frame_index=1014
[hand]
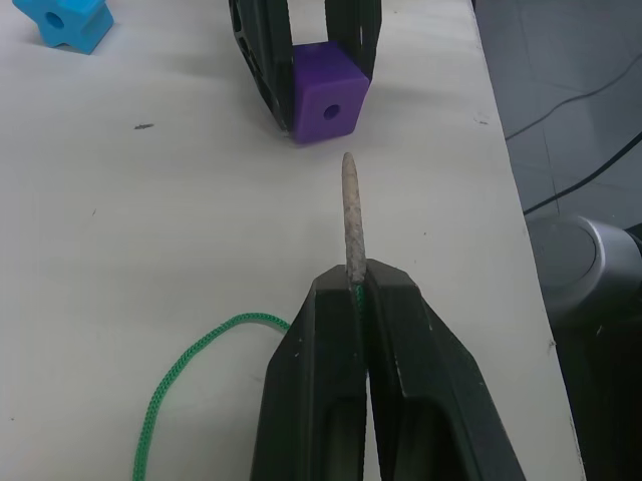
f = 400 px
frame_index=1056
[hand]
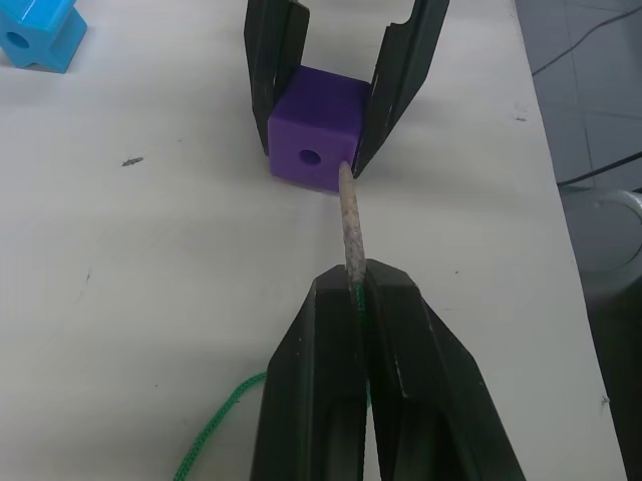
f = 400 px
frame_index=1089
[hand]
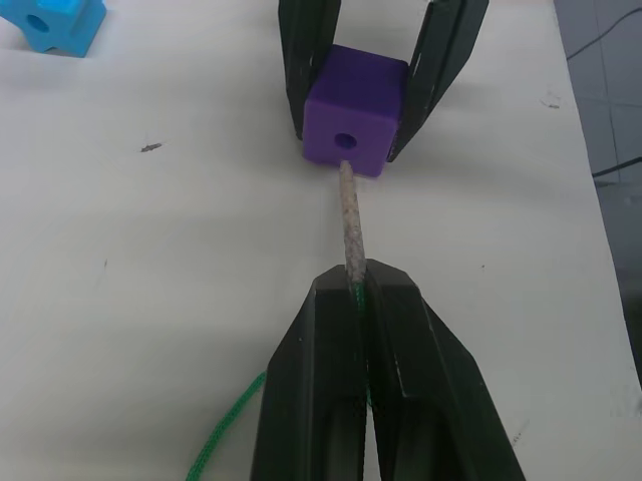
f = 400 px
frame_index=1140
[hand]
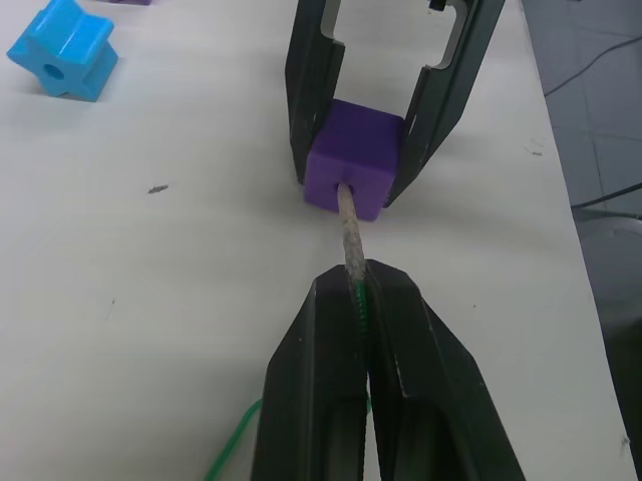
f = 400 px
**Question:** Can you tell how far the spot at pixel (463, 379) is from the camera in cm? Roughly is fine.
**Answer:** 6 cm

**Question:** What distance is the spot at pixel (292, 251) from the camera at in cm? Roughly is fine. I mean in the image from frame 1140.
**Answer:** 15 cm

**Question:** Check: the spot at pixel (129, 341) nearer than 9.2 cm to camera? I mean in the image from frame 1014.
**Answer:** no

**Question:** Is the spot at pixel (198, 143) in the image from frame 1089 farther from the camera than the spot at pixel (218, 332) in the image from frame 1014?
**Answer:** yes

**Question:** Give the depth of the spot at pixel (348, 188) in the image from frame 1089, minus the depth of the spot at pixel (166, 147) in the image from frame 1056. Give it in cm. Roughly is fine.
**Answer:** -3 cm

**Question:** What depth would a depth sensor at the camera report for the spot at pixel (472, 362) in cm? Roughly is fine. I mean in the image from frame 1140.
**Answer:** 7 cm

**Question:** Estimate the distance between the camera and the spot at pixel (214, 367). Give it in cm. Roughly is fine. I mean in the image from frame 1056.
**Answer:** 12 cm

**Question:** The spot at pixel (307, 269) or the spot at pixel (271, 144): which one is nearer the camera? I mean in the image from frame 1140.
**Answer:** the spot at pixel (307, 269)

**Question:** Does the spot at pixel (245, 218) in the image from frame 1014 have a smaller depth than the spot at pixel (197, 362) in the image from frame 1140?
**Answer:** no

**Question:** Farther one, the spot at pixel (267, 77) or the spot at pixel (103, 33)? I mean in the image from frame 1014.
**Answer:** the spot at pixel (103, 33)

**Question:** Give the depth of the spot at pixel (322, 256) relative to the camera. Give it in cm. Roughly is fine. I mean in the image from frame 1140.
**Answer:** 15 cm

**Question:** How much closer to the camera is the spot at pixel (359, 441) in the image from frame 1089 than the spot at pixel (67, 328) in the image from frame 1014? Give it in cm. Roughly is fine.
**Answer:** 6 cm

